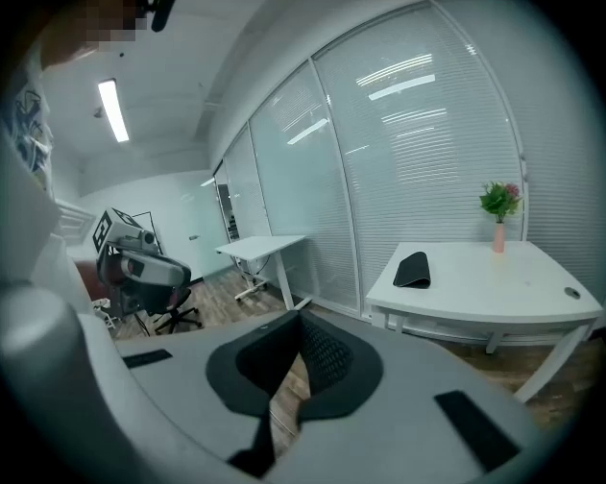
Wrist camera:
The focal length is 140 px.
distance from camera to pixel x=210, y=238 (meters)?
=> Approximately 3.187 meters.
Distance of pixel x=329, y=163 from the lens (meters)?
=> Approximately 1.042 meters.
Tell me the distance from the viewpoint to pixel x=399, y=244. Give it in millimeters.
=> Approximately 812 millimeters.
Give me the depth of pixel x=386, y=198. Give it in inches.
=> Approximately 33.4 inches.
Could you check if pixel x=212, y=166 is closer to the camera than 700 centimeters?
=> Yep.
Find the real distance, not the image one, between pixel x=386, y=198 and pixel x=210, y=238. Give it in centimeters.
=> Approximately 365.1 centimeters.
